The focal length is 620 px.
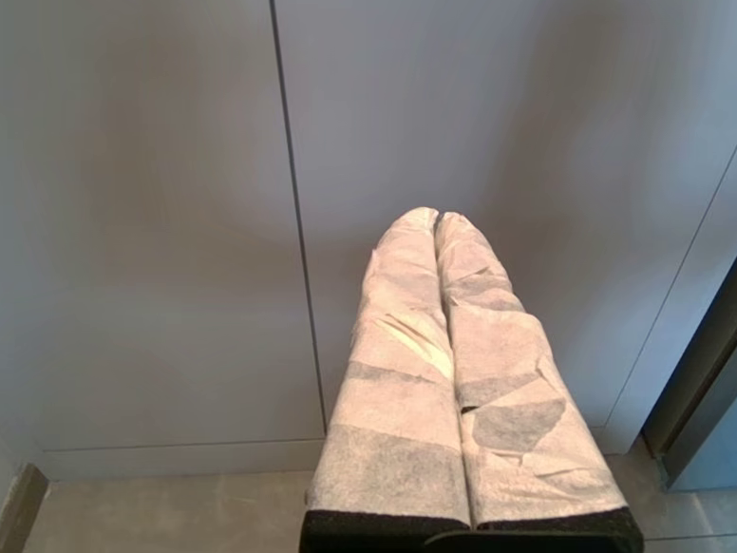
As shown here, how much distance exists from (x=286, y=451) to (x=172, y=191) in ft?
1.897

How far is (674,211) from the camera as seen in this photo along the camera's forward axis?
708 mm

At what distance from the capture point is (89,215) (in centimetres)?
66.3

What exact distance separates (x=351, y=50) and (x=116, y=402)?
25.66 inches

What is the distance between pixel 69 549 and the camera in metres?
1.044

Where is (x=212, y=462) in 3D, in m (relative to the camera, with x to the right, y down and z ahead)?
(-0.272, 0.321, 1.084)

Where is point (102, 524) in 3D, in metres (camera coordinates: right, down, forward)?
(-0.456, 0.424, 1.069)

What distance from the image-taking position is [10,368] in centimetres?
84.3

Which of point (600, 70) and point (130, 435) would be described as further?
point (130, 435)

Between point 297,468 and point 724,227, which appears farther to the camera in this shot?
point 297,468

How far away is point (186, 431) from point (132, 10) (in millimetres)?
689

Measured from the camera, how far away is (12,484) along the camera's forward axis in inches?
40.14

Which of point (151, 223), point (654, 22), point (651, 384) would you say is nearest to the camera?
point (654, 22)

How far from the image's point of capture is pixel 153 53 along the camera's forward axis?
21.12 inches

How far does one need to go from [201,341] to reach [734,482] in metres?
0.918

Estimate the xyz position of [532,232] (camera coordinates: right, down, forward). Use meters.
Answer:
(0.191, -0.053, 0.720)

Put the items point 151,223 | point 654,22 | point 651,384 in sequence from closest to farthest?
point 654,22 < point 151,223 < point 651,384

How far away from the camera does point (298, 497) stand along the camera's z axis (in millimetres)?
1070

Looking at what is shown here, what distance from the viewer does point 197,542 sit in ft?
3.436

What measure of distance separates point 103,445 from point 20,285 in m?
0.388

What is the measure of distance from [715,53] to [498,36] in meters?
0.211

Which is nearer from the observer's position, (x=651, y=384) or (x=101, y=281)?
(x=101, y=281)

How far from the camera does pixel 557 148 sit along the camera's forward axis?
635 millimetres
